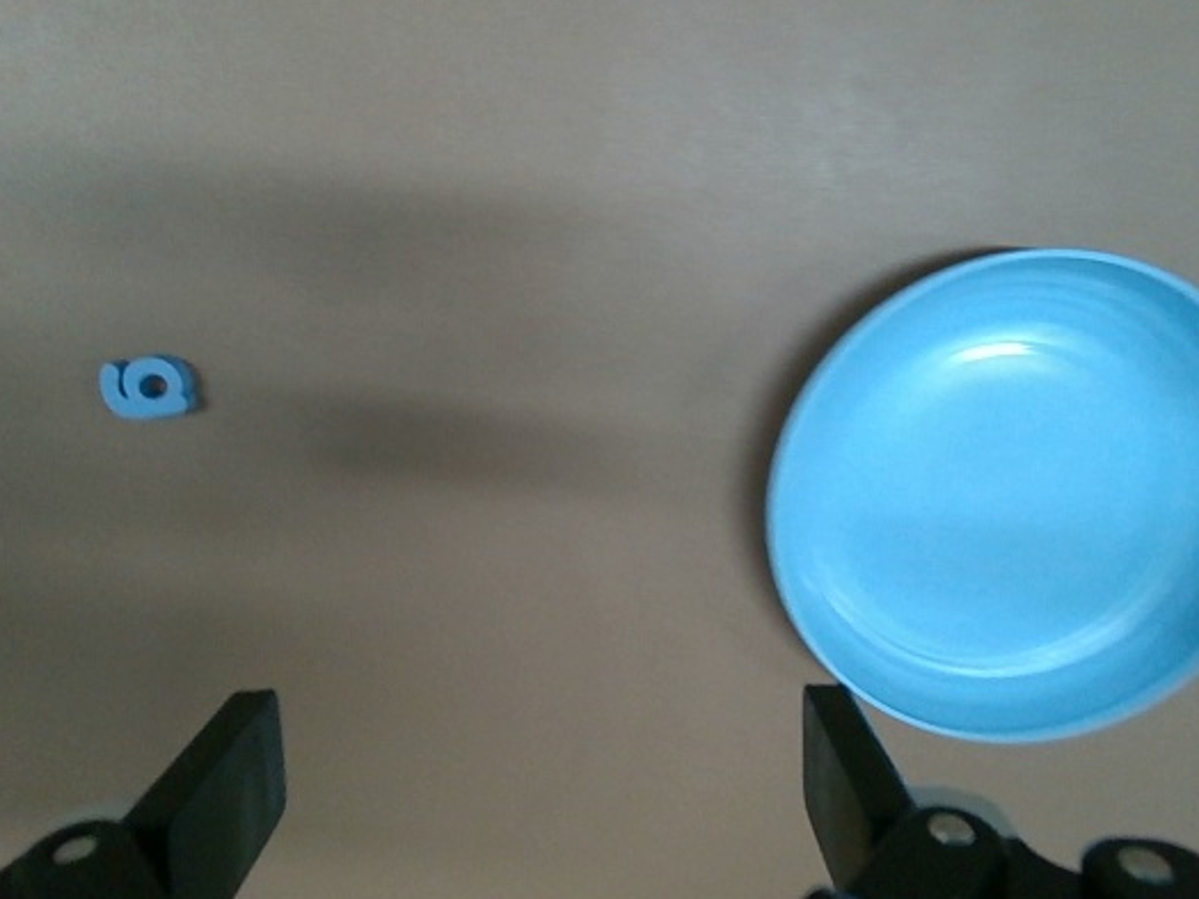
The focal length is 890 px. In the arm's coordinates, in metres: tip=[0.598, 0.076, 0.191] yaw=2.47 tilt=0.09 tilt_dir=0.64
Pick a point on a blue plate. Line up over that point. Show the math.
Blue plate: at (1037, 474)
Spot straight below the gripper: (580, 428)
Gap right in the image ≈ 0.183 m
Gap up in the image ≈ -0.020 m
Image right, in the arm's axes = (cos(yaw), sin(yaw)) = (cos(2.47), sin(2.47)) = (-0.783, 0.622)
Image up, in the arm's axes = (-sin(yaw), cos(yaw)) = (-0.622, -0.783)
Move = gap right × image right + gap up × image up = 0.183 × (-0.783, 0.622) + (-0.020) × (-0.622, -0.783) = (-0.131, 0.129) m
Target = tip + move = (0.598, 0.076) + (-0.131, 0.129) = (0.467, 0.205) m
Length of the move = √((-0.131)² + 0.129²) = 0.184 m
Already lined up (within 0.02 m)? 0.184 ≥ 0.02, so no
